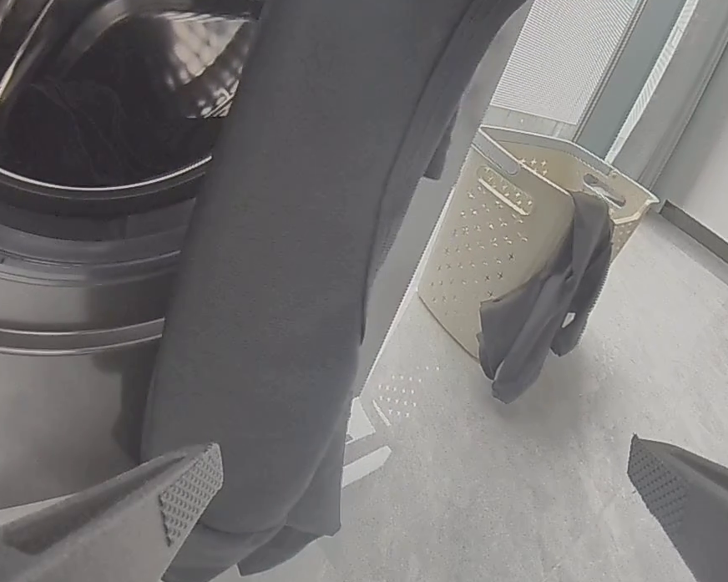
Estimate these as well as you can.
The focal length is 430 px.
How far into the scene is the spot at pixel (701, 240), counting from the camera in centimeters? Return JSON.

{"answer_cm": 185.9}

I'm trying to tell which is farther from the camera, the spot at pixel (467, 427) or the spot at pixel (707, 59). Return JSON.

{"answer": "spot at pixel (707, 59)"}

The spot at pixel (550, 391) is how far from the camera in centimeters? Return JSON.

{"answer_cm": 75.8}

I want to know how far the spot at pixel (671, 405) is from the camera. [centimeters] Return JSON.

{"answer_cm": 81.2}

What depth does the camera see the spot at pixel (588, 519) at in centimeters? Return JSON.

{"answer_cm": 56.0}

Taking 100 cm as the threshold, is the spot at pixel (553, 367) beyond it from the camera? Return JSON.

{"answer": false}

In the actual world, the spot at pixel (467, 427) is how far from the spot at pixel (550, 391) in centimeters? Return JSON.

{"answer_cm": 21.5}

